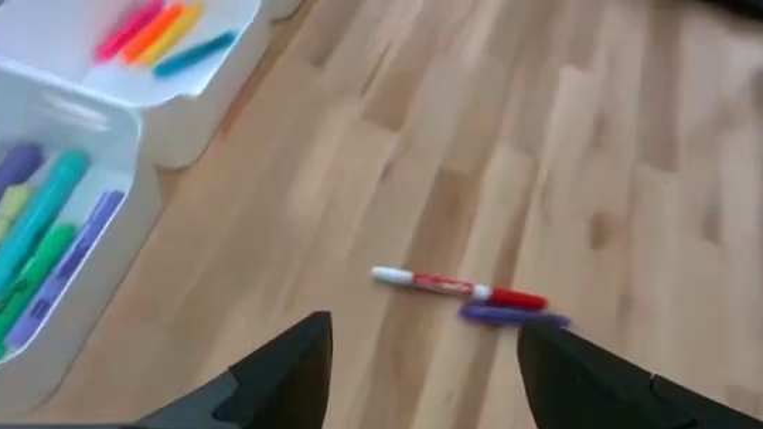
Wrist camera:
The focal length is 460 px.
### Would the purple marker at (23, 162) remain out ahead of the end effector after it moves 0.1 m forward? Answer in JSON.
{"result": true}

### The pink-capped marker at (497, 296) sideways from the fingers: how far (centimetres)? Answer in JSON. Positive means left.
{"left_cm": -7.0}

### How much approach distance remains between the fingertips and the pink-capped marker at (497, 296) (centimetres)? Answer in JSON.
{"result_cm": 22.5}

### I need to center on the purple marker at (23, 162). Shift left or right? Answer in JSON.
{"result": "left"}

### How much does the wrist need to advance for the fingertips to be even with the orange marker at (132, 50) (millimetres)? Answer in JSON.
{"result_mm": 343}

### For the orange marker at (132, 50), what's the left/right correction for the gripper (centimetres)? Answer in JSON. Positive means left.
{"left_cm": 24.1}

